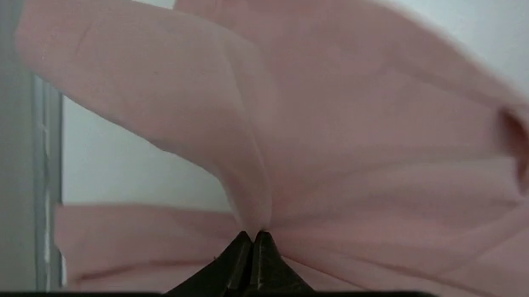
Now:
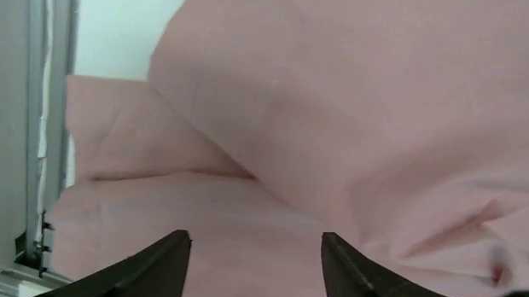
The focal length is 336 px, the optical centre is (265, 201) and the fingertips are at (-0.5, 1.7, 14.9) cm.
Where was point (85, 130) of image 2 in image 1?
[70, 242]
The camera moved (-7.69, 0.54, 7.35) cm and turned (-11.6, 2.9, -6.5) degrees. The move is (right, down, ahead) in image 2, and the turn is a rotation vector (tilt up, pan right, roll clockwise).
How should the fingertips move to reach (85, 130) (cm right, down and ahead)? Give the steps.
Match in image 1: (70, 242)
Lens distortion: small
Without the rotation = (70, 242) rotated by (11.6, -2.9, 6.5) degrees = (46, 150)
Disparity in x = 46 - 85 = -39 px
Pixels from centre = 46 - 265 = -219 px
Depth = (focal length * move right - pixels from centre * move ahead) / disparity = (336 * (-7.69) - (-219) * 7.35) / (-39) = (-2583.84 - (-1609.65)) / (-39) = -974.19 / (-39) = 25.0 cm
Right of the camera ≈ -13.6 cm
Down from the camera ≈ -5.3 cm
Offset = (right, down, depth) - fingertips = (-13.6, -5.3, 25.0) - (-0.5, 1.7, 14.9) = (-13.1, -7.0, 10.1) cm
Would the fingertips close on that exact spot? no
